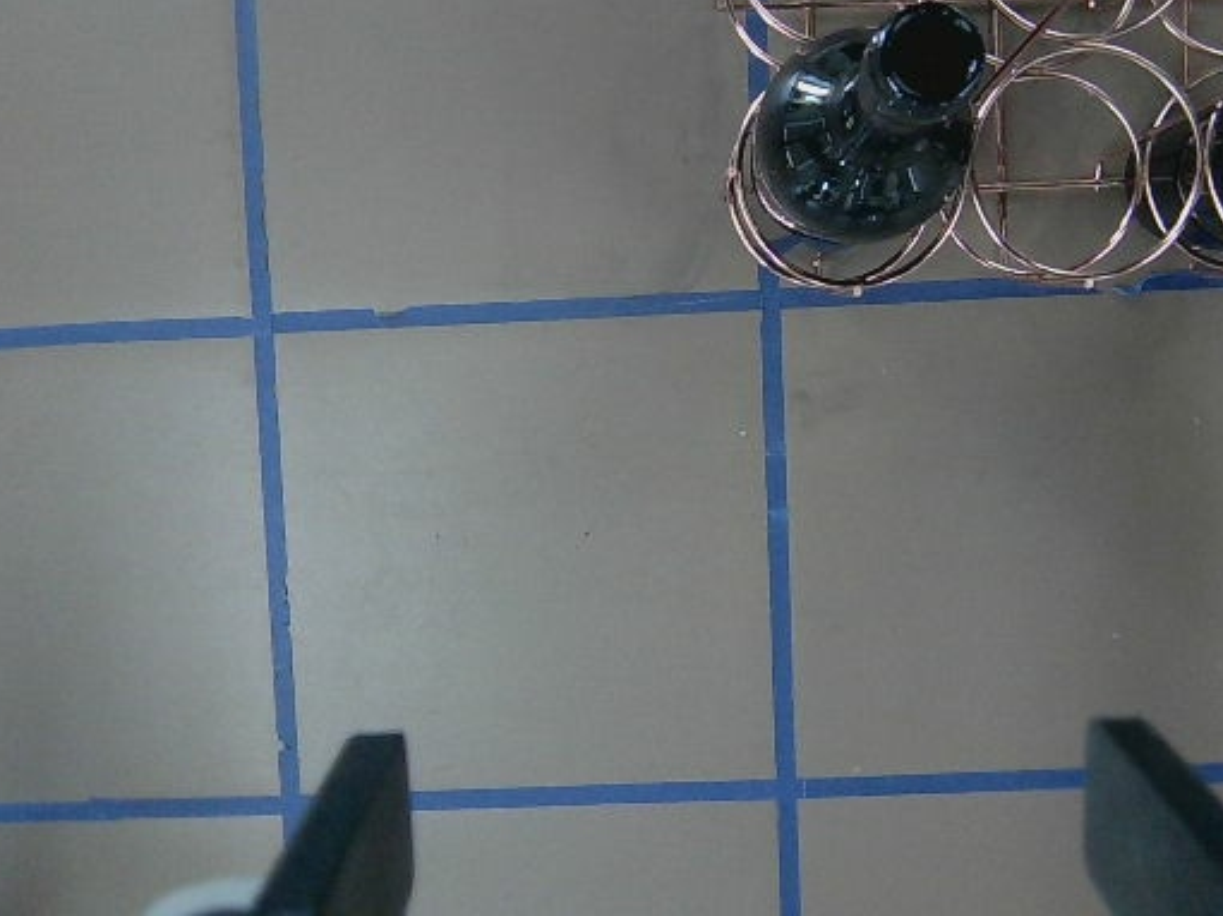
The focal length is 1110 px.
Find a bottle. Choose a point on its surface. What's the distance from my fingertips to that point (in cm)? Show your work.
Where the fingertips would meet: pixel (741, 750), depth ≈ 16.0 cm
Bottle: pixel (840, 173), depth ≈ 34.8 cm
Forward = object depth − fingertip depth = 34.8 − 16.0 = 18.8 cm
Right of the fingertips ≈ 4.4 cm
Down from the fingertips ≈ -11.0 cm
Total distance = √(forward² + right² + down²) = √(18.8² + 4.4² + (-11.0)²) = 22.2 cm
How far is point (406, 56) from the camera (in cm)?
52.4
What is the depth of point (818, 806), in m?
0.54
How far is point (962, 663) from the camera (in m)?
0.53
